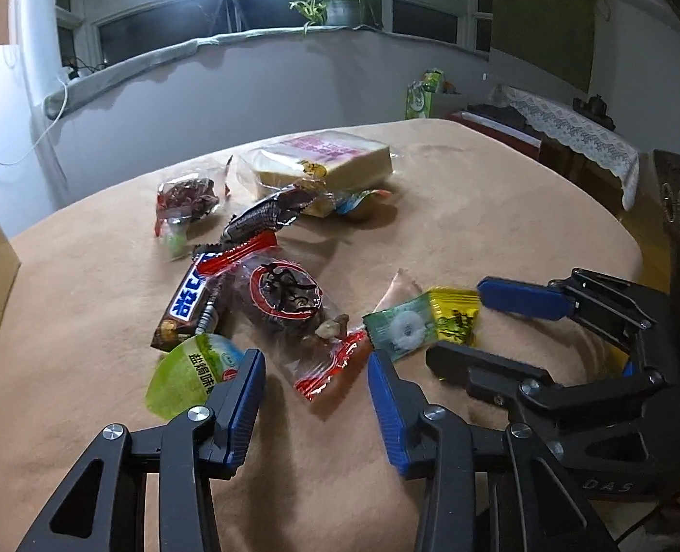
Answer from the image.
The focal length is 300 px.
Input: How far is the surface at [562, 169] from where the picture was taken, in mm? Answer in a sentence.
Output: In this image, the depth of the surface at [562, 169] is roughly 900 mm.
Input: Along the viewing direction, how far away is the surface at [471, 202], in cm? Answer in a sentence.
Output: Along the camera's viewing axis, the surface at [471, 202] is 24.9 cm out.
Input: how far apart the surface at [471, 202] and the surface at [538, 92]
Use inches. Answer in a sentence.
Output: The Euclidean distance from the surface at [471, 202] to the surface at [538, 92] measures 51.1 in.
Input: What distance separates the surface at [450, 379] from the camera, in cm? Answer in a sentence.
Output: The surface at [450, 379] has a depth from the camera of 11.6 cm.
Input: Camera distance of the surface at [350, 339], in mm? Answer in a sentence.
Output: The camera is separated from the surface at [350, 339] by 128 mm.
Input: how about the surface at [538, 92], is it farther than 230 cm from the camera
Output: nope
